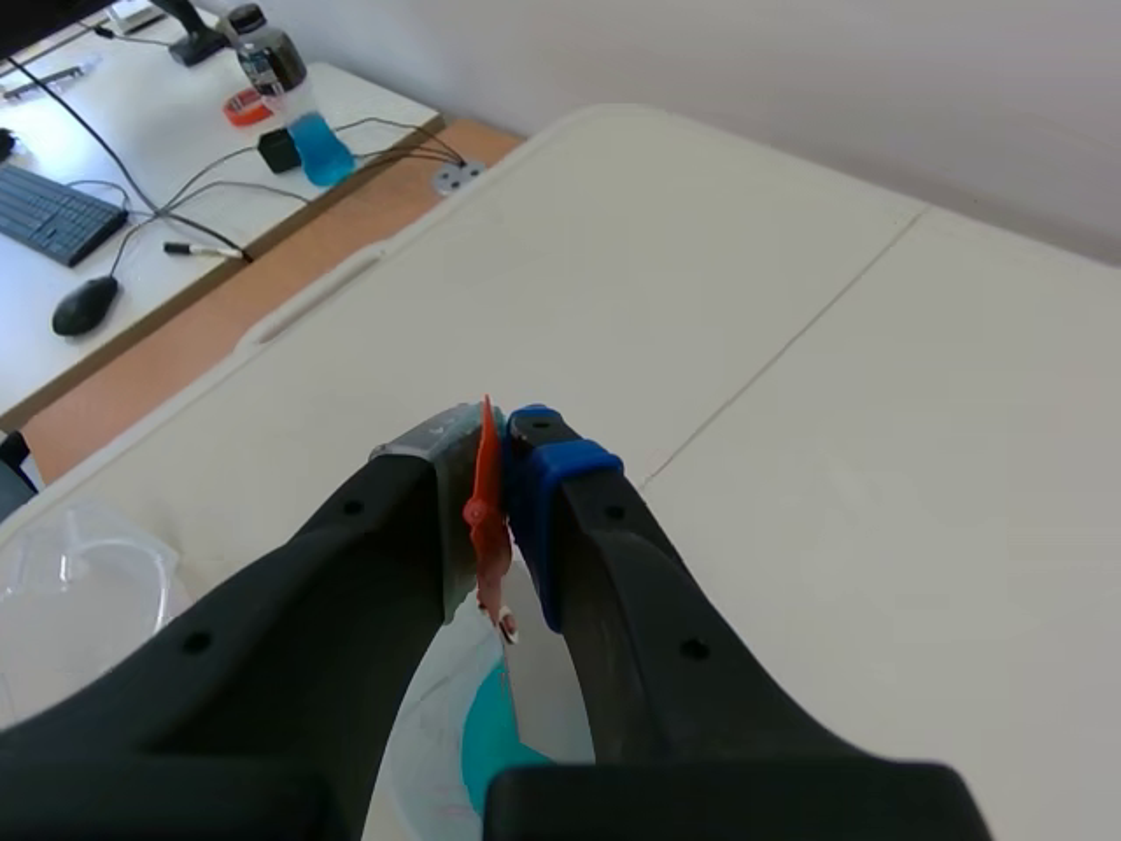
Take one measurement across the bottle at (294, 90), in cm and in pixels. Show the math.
Real size ≈ 5.9 cm
Endpoints: (269, 105), (309, 82)
Size in pixels = √((309 − 269)² + (105 − 82)²) = 46 px
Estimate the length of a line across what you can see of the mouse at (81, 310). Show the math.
Real size ≈ 9.6 cm
Endpoints: (55, 332), (116, 283)
Size in pixels = √((116 − 55)² + (332 − 283)²) = 78 px
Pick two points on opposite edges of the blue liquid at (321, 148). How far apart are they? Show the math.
Real size ≈ 6.0 cm
Endpoints: (301, 164), (335, 137)
Size in pixels = √((335 − 301)² + (164 − 137)²) = 43 px
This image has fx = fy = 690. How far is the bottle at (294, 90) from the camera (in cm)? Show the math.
Depth = focal length × real size / size in pixels = 690 × 5.9 / 46 = 88.5 cm
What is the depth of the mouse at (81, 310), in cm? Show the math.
Depth = focal length × real size / size in pixels = 690 × 9.6 / 78 = 84.9 cm
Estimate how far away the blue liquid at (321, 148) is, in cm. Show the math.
Depth = focal length × real size / size in pixels = 690 × 6.0 / 43 = 96.3 cm
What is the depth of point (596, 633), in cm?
8.4
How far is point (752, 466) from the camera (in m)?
0.320
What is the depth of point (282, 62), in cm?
81.4
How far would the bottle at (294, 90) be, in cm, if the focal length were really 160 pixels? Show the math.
Depth = focal length × real size / size in pixels = 160 × 5.9 / 46 = 20.5 cm
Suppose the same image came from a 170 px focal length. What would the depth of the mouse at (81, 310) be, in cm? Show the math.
Depth = focal length × real size / size in pixels = 170 × 9.6 / 78 = 20.9 cm
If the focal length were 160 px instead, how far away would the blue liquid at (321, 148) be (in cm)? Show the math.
Depth = focal length × real size / size in pixels = 160 × 6.0 / 43 = 22.3 cm
